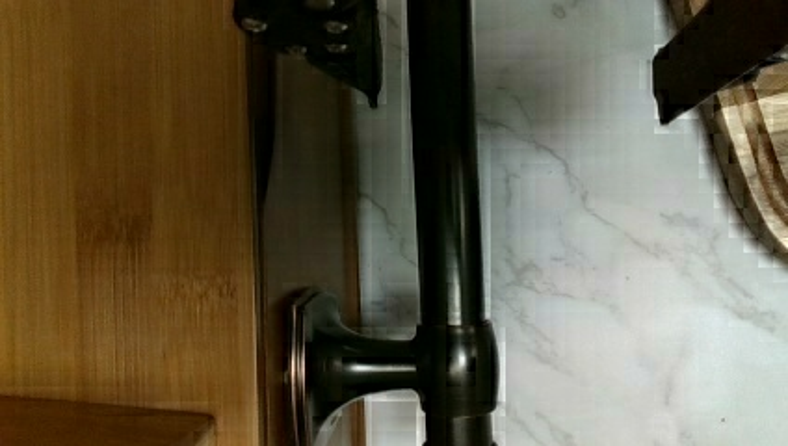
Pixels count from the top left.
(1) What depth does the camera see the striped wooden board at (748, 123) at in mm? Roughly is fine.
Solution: 235
